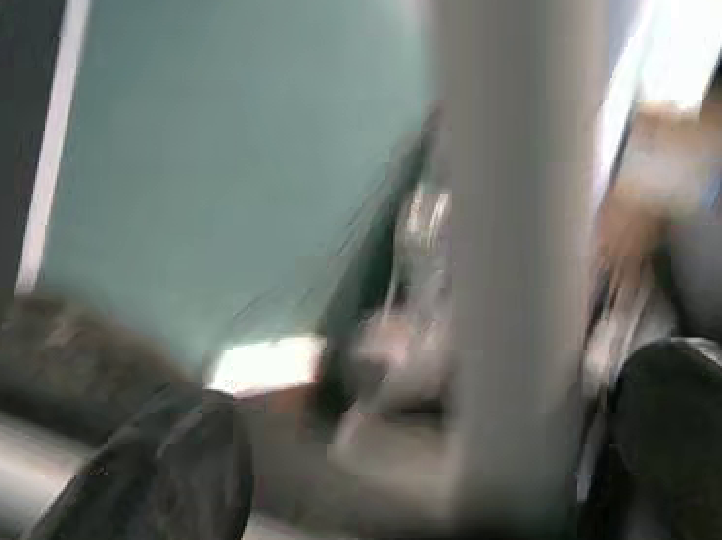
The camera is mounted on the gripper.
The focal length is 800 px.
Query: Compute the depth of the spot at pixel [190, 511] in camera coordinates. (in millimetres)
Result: It's about 77 mm away.
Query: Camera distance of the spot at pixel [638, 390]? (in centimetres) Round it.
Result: Looks like 9 cm.
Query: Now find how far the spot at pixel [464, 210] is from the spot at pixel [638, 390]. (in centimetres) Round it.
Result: Roughly 3 cm.
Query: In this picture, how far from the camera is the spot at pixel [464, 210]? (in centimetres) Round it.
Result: Roughly 9 cm.
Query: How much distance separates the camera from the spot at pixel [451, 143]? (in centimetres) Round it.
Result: Its depth is about 9 cm.
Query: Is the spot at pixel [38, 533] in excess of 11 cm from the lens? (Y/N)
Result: N
